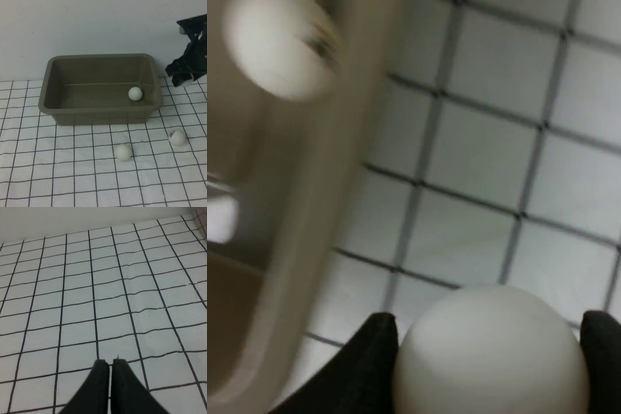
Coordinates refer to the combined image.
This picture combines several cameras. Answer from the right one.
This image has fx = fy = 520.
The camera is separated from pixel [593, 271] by 22.9 centimetres.
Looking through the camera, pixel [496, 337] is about 9.7 centimetres away.
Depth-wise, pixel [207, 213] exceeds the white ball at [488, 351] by 14.8 centimetres.
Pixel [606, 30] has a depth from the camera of 22.2 centimetres.
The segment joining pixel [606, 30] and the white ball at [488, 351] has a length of 17.9 centimetres.
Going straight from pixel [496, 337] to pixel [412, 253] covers 14.2 centimetres.
